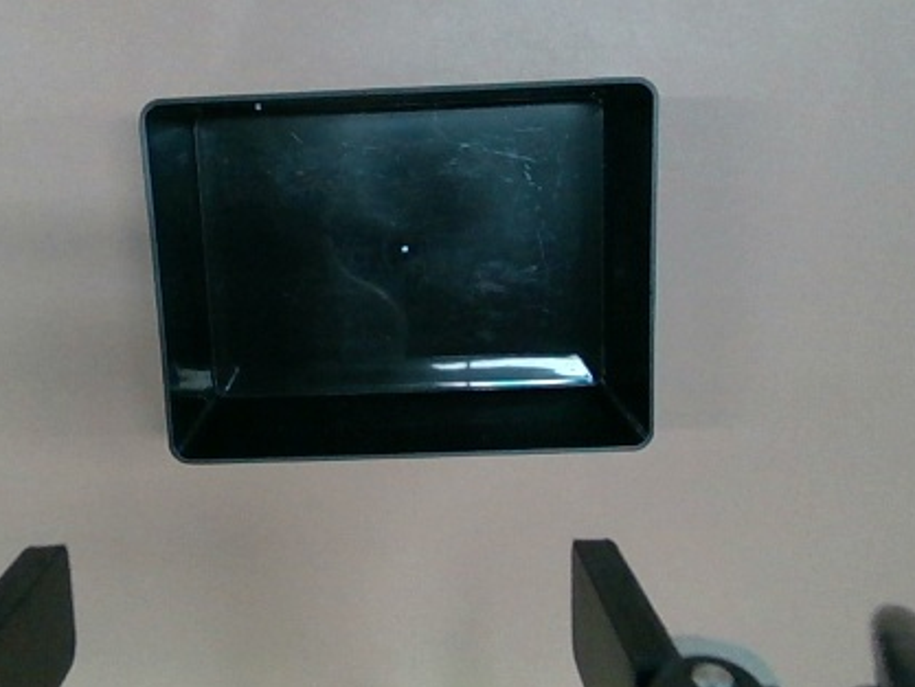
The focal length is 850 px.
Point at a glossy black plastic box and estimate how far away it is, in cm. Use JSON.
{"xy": [400, 271], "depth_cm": 63.5}
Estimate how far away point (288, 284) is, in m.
0.640
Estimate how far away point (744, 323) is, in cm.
64.2
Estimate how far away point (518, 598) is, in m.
0.689
